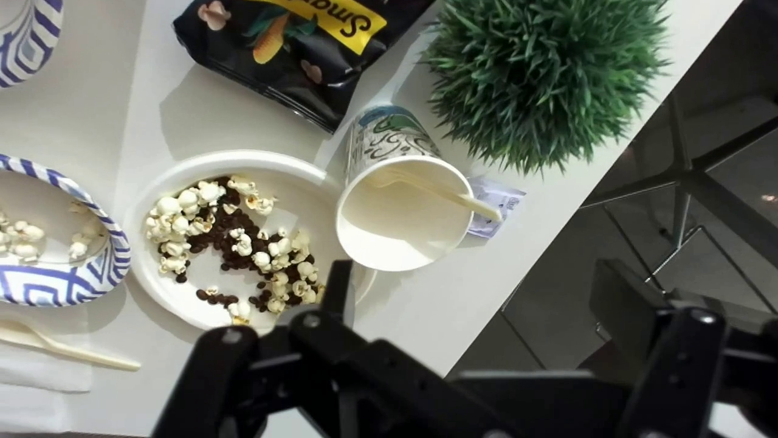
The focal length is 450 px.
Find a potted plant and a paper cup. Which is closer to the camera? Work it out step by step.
Potted plant: at (547, 79), depth ≈ 22.7 cm
Paper cup: at (389, 243), depth ≈ 31.0 cm
Depths: 22.7 < 31.0
Closer: potted plant
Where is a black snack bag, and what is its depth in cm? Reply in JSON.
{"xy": [273, 67], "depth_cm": 29.9}
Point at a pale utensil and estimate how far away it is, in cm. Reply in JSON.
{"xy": [480, 207], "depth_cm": 26.4}
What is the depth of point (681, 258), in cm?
149.4
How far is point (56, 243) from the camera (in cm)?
38.8
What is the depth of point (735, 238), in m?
1.429
